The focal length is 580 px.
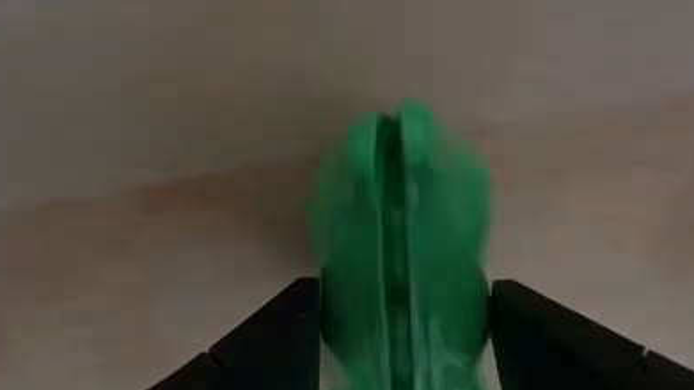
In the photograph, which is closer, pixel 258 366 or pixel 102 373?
pixel 258 366

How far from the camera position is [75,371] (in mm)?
127

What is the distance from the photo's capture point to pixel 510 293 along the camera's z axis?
97 millimetres

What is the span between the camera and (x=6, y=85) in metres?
0.097

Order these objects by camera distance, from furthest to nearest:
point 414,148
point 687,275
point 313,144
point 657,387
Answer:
point 687,275, point 313,144, point 414,148, point 657,387

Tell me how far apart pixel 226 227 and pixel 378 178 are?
0.040m

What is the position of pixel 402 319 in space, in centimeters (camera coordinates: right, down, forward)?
(0.9, 2.0, 9.3)

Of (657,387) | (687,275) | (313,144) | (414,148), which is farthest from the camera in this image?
(687,275)

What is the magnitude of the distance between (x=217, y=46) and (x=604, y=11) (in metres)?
0.073

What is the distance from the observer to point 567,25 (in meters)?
0.110

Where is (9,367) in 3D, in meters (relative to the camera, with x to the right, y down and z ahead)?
(-0.073, 0.038, 0.124)

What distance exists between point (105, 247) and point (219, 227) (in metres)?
0.023

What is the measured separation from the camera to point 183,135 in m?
0.106

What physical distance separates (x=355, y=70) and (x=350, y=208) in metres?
0.029

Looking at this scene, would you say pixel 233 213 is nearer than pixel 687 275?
Yes

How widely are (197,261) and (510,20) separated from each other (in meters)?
0.078

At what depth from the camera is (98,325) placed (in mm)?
123

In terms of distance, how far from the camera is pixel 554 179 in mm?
127

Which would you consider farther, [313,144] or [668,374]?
[313,144]

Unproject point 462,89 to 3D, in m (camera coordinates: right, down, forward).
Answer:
(0.022, -0.021, 0.112)

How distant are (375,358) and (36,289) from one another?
7.2 cm

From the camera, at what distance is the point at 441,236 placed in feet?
0.301

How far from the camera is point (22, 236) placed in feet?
0.361
